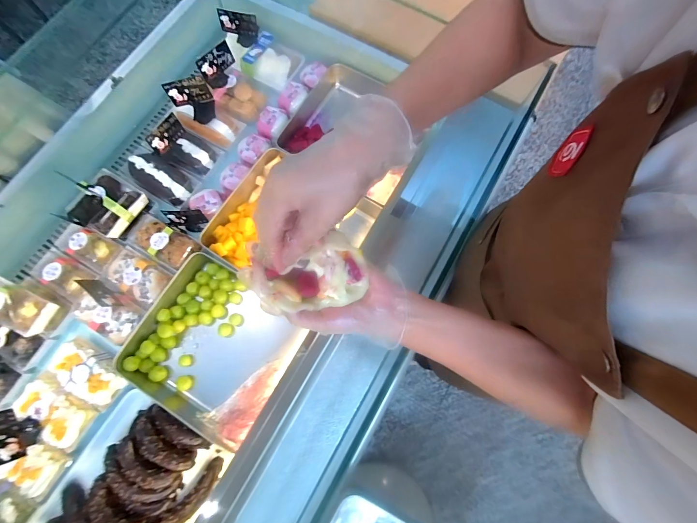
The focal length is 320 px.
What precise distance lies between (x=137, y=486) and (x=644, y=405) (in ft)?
2.537

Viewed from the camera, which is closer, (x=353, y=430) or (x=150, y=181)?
(x=353, y=430)

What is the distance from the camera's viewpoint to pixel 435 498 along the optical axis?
1.237m

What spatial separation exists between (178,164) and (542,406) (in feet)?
2.779

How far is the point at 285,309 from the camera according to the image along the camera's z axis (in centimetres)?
31.4

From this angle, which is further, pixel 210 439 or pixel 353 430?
pixel 210 439

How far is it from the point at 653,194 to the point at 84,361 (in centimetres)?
89.1

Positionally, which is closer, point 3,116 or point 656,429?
point 656,429

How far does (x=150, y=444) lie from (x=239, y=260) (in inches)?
15.43

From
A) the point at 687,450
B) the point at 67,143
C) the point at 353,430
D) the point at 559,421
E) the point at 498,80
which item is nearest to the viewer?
the point at 687,450

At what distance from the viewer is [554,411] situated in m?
0.277

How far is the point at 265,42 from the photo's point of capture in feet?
2.853

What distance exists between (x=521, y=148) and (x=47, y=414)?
3.474 ft

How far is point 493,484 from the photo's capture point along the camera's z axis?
1228mm

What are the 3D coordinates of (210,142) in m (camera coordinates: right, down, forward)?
(-0.355, -0.307, 0.816)

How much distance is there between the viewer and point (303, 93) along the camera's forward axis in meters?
0.828

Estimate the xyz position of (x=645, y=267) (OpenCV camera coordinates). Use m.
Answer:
(0.174, 0.003, 0.185)

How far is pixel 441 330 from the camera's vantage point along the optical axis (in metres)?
0.326

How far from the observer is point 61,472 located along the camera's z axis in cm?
63.5

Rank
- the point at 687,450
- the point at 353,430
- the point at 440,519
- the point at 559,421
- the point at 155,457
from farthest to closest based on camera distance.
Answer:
the point at 440,519, the point at 155,457, the point at 353,430, the point at 559,421, the point at 687,450

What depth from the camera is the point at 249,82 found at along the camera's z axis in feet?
2.793

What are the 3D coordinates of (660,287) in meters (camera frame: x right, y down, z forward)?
(0.174, 0.015, 0.176)

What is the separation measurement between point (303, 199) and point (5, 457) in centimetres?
74.6
